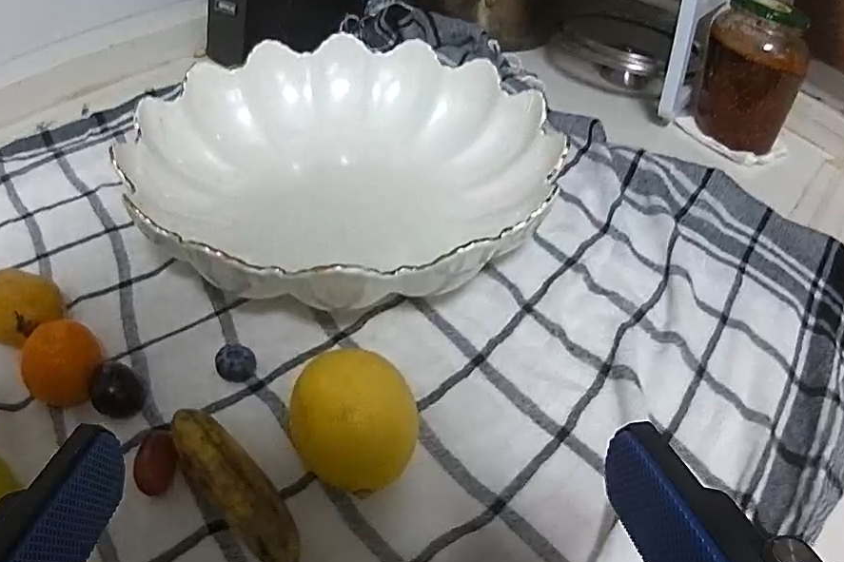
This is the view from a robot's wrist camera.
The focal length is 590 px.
* **can see the empty white scalloped bowl:** YES
* **jar position in the image:** (749, 73)
* **the lemon located at (352, 416) aperture needed (cm):** 5
